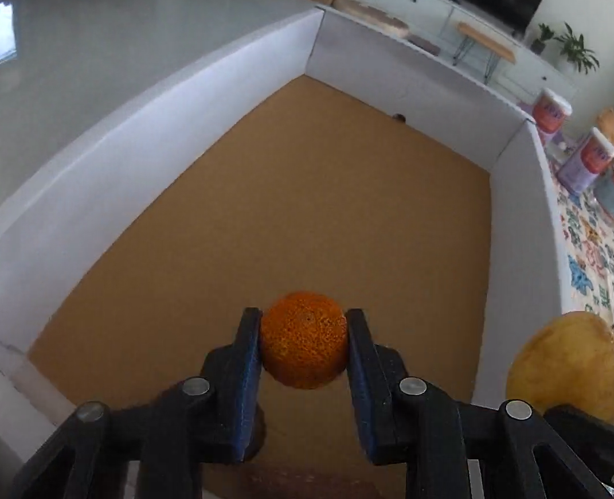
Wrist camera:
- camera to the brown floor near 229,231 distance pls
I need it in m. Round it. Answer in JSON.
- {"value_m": 0.27}
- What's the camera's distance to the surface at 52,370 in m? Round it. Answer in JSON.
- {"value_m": 0.17}
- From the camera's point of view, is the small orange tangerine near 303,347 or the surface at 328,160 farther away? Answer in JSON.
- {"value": "surface at 328,160"}
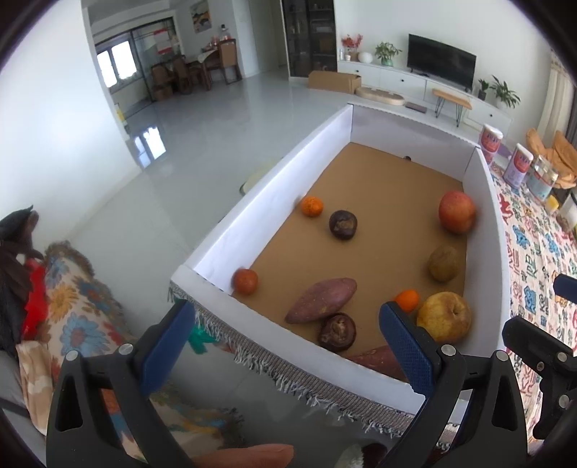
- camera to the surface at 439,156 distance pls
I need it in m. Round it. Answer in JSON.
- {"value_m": 0.37}
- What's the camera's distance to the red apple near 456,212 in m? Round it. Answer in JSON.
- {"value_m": 0.26}
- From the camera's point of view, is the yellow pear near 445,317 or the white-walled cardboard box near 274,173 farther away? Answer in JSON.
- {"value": "white-walled cardboard box"}
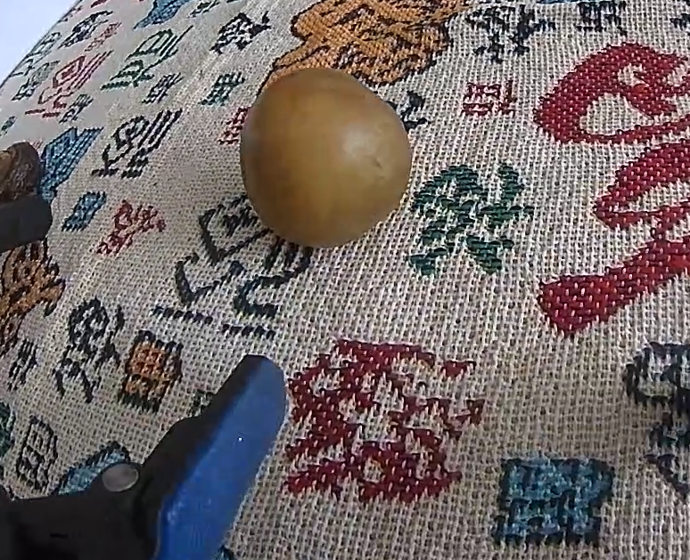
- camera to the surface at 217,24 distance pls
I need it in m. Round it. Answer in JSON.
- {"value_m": 0.28}
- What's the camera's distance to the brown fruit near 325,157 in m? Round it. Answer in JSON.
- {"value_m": 0.13}
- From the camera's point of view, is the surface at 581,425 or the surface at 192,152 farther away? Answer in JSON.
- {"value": "surface at 192,152"}
